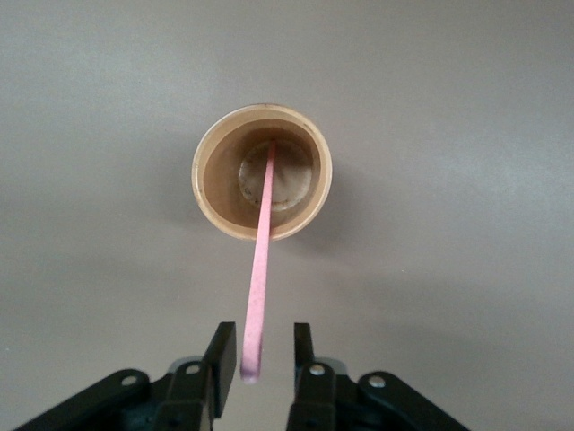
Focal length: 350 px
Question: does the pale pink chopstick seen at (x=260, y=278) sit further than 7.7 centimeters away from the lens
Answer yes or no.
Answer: yes

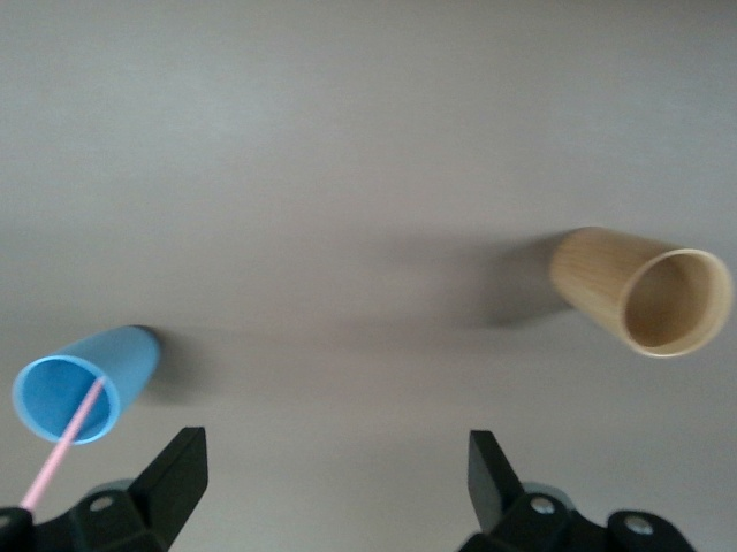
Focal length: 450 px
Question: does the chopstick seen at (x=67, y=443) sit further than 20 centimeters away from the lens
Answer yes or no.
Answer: yes

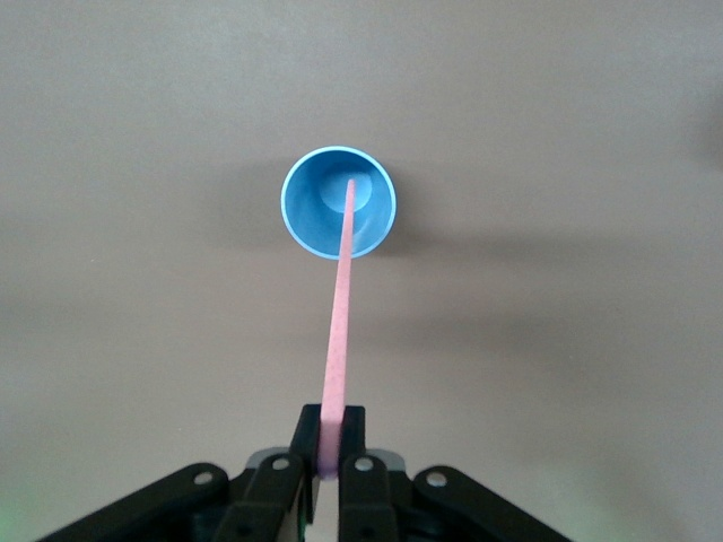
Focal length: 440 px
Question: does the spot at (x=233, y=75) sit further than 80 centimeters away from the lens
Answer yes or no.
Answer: no

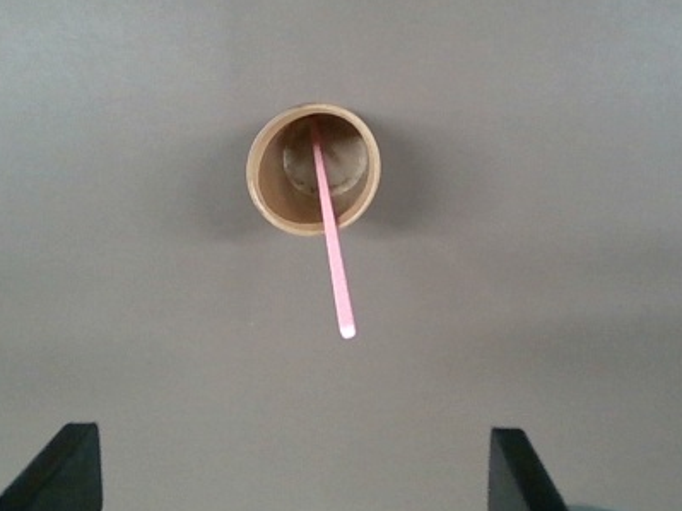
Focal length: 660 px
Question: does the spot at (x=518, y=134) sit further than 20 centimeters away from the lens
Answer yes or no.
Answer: yes

